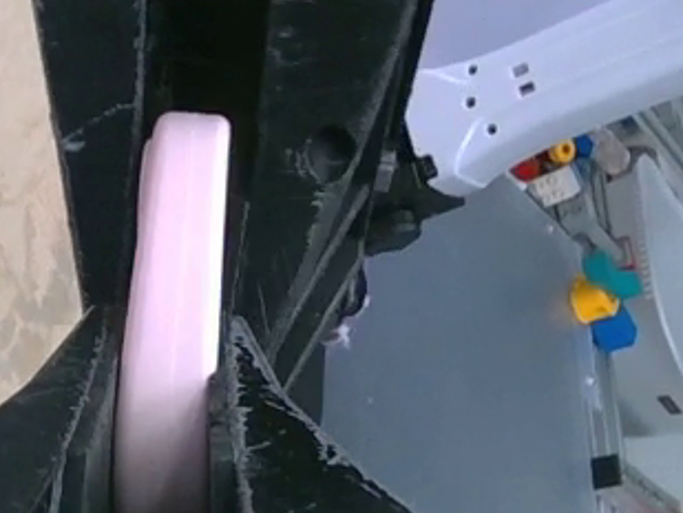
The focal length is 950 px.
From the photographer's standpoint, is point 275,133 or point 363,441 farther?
point 363,441

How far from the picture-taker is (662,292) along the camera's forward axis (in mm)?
1287

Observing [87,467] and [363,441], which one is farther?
[363,441]

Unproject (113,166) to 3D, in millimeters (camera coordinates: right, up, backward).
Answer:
(-39, 15, -156)

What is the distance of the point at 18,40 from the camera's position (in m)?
0.51

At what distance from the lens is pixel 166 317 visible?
0.12m

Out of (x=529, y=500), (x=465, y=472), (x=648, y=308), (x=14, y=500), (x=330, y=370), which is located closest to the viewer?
(x=14, y=500)

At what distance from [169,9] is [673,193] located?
1.39 meters

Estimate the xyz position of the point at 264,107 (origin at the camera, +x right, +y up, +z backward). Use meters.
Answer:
(-0.013, 0.024, -0.151)

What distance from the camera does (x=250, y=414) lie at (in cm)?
10.1

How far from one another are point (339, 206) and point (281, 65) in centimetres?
2.8

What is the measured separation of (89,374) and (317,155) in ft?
0.20

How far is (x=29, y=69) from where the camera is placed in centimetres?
51.1

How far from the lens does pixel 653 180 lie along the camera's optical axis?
1.39 metres

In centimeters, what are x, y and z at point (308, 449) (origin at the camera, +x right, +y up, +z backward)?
(-0.4, -1.8, -9.2)

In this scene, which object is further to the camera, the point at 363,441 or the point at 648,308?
the point at 648,308

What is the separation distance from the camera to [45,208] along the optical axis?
0.49 metres

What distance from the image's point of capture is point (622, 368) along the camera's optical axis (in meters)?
1.21

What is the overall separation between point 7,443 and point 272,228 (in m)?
0.07

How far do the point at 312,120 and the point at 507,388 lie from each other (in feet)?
2.37

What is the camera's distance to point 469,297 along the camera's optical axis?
84.9cm

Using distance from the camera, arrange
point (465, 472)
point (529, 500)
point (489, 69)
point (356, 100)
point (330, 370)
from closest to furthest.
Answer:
1. point (356, 100)
2. point (489, 69)
3. point (330, 370)
4. point (465, 472)
5. point (529, 500)

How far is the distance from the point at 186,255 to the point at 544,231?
3.119 ft
